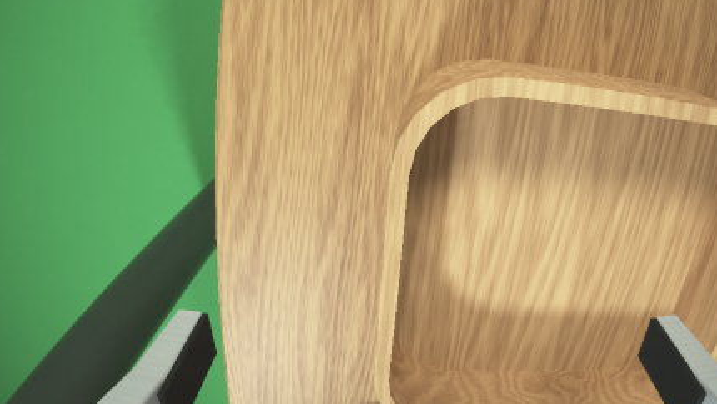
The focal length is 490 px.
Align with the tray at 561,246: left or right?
Hmm, right.
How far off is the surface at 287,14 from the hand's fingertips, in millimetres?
134mm in a straight line.
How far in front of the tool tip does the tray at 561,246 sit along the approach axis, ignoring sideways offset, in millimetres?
Estimated 95mm.
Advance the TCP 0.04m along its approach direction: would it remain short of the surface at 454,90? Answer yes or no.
yes
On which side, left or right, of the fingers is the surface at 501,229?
right
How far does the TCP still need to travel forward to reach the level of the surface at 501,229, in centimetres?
Roughly 9.5cm.
